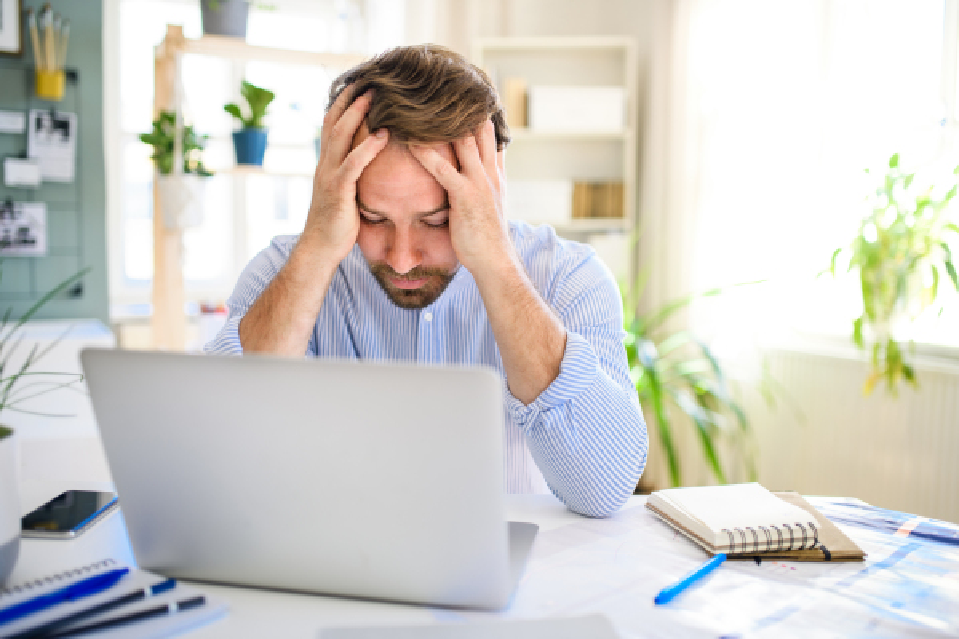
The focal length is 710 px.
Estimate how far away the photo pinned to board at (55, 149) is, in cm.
256.1
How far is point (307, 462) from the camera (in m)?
0.58
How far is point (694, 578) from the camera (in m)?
0.66
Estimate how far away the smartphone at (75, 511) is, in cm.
82.4
